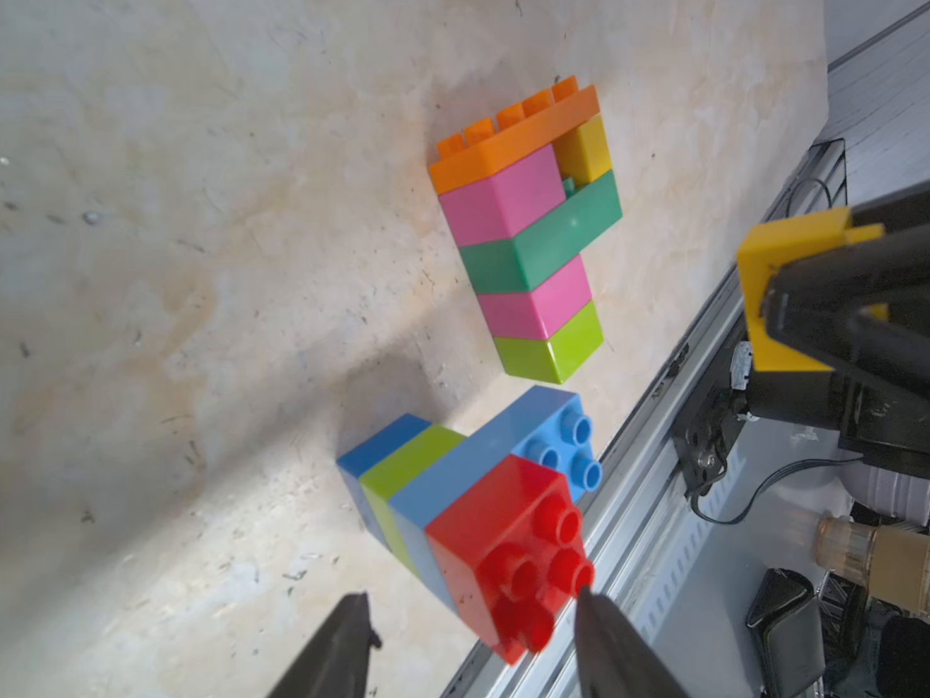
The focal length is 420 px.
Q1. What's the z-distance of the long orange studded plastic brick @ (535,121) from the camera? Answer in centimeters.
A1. 13.7 cm

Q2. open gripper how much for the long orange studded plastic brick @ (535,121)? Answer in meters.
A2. 0.017 m

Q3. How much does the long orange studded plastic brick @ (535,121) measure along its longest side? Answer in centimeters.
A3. 6.6 cm

